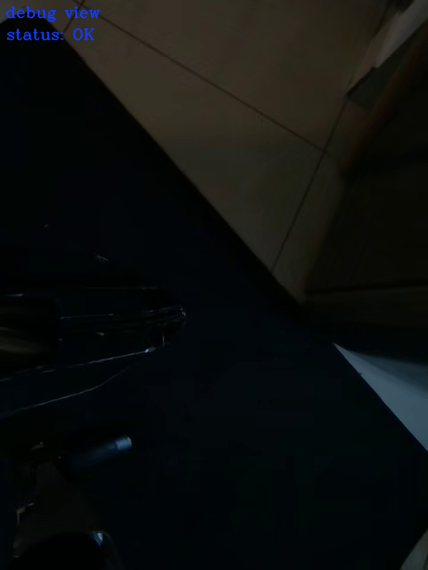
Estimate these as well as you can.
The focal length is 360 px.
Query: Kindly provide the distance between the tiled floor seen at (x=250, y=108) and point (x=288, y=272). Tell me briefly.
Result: Straight line: 0.397 metres.
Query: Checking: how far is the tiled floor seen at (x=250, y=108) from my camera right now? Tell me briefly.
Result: Close to 0.825 metres.
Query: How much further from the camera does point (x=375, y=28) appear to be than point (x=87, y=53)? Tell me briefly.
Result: 0.153 metres behind.
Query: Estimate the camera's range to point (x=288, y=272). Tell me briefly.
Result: It's about 0.804 metres away.
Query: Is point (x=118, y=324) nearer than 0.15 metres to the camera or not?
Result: yes
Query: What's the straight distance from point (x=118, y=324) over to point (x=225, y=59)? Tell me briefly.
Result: About 0.935 metres apart.
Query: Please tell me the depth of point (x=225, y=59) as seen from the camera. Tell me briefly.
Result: 0.828 metres.
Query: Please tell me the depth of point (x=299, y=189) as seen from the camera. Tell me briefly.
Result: About 0.830 metres from the camera.
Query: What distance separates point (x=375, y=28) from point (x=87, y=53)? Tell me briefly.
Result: Approximately 0.740 metres.
